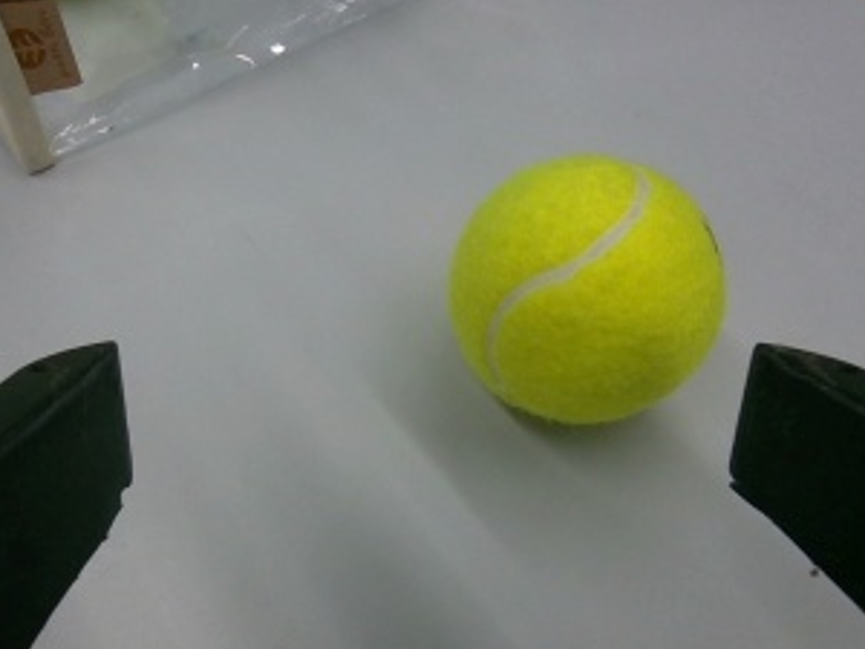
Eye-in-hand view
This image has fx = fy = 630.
Let me know whether the tennis ball at (x=586, y=281) exceeds 3 centimetres in width.
Answer:
yes
